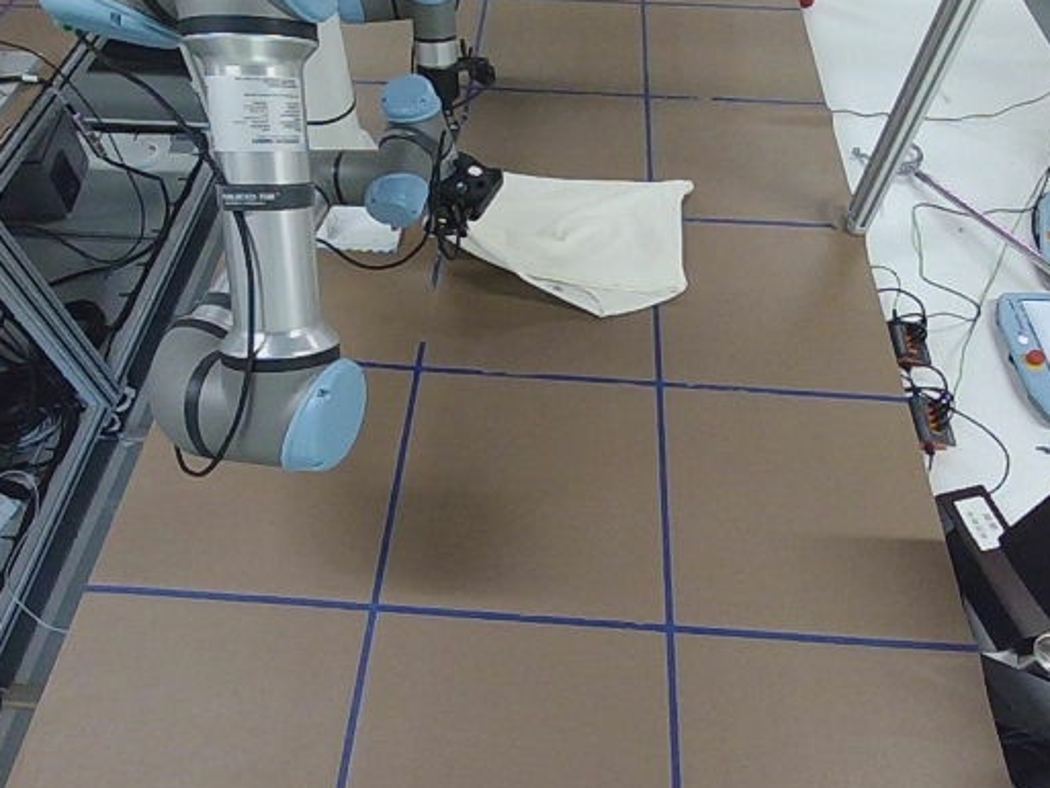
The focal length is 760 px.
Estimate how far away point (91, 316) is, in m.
2.24
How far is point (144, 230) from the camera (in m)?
2.40
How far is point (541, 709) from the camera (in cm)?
95.2
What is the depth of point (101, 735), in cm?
93.0
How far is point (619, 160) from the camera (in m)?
1.57
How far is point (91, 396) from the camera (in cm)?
204.5
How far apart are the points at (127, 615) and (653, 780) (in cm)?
71.5
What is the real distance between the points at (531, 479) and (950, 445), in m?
0.73
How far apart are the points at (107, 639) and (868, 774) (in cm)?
97.6
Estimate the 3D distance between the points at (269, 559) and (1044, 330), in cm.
141.8
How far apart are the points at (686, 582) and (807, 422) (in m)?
0.35
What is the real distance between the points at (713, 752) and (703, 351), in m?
0.63
